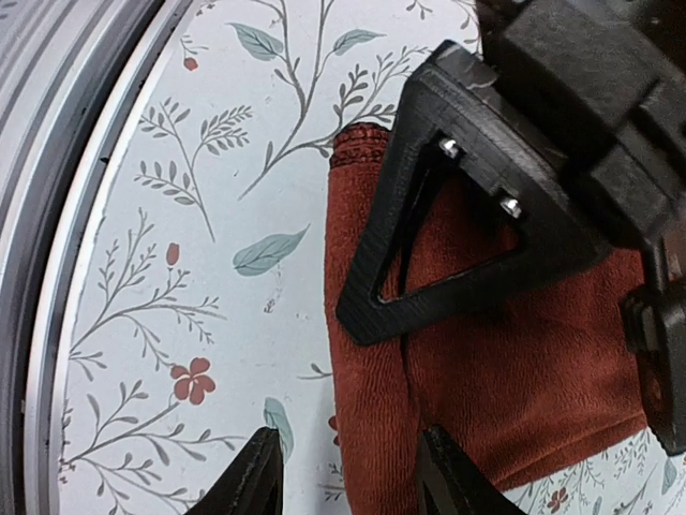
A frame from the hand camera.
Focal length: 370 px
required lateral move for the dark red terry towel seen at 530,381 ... Right
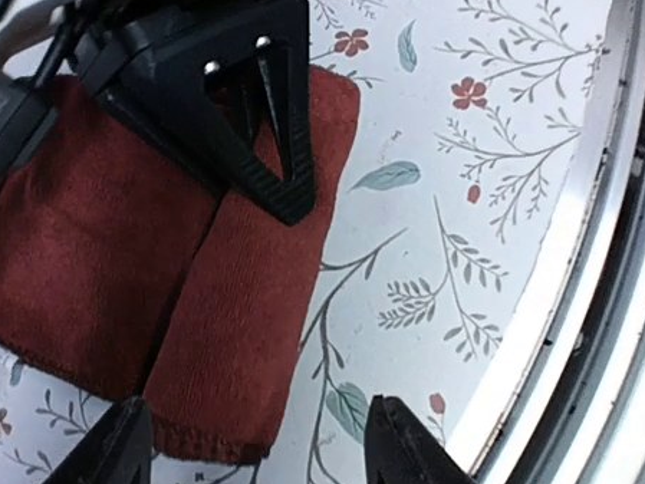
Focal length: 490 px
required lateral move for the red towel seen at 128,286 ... Left
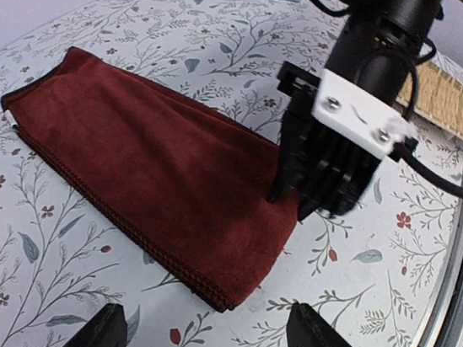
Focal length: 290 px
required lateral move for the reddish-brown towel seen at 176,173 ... Left
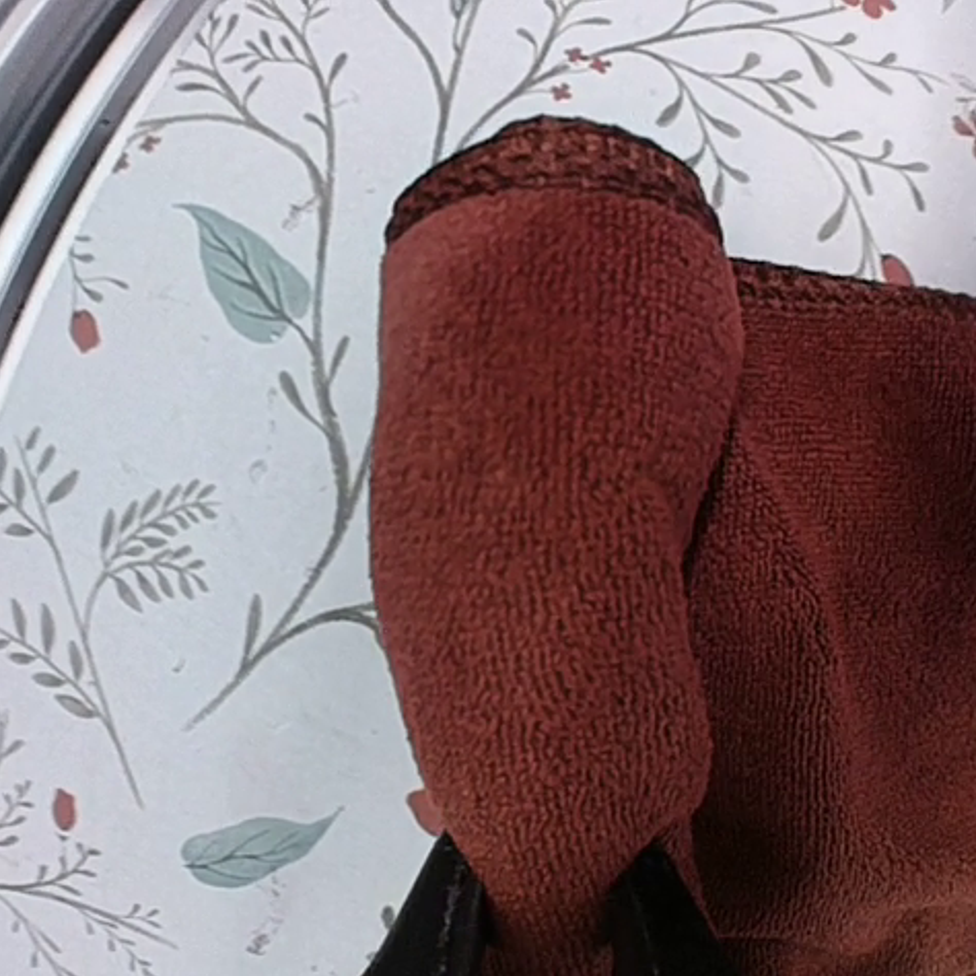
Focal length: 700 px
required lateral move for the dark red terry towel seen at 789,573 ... Right
